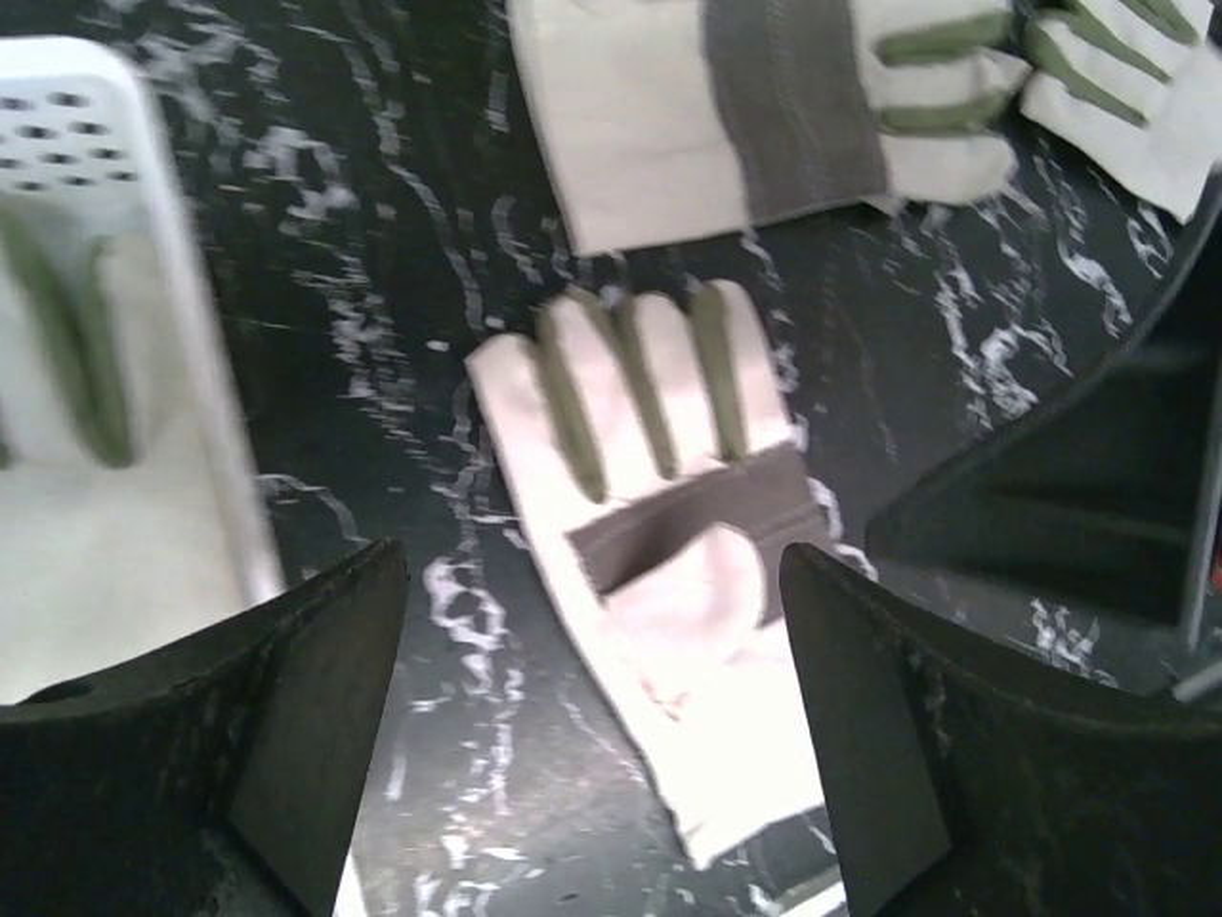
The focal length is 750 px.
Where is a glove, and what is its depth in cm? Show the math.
Location: (642, 434)
Edge pixels: (598, 302), (776, 818)
Span in the image = √((776 − 598)² + (818 − 302)²) = 546 px
Real span ≈ 24.7 cm
Distance = focal length × real span ÷ span in the image = 750 × 24.7 ÷ 546 = 33.9 cm
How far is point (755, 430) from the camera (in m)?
0.342
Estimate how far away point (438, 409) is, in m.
0.317
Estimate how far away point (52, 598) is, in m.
0.257
